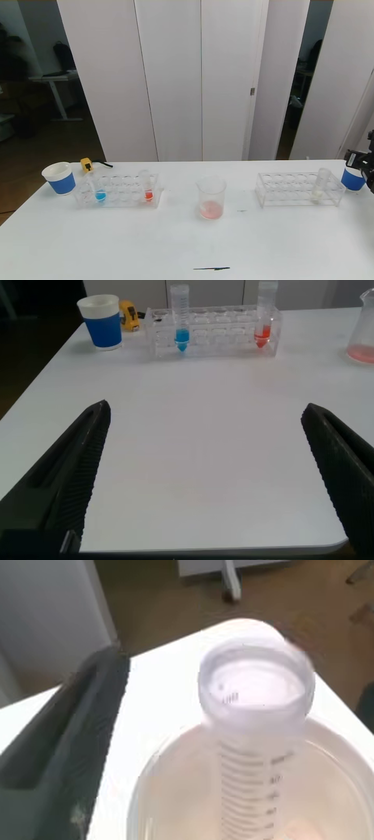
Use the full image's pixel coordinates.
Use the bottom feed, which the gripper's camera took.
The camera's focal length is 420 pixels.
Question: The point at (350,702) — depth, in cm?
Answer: 105.6 cm

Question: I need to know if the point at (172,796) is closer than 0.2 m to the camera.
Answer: yes

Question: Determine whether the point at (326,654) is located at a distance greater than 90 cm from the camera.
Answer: yes

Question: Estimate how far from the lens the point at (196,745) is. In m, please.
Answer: 0.131 m

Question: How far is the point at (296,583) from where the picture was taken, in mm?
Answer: 1343 mm

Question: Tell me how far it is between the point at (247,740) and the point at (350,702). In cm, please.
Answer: 102.9 cm

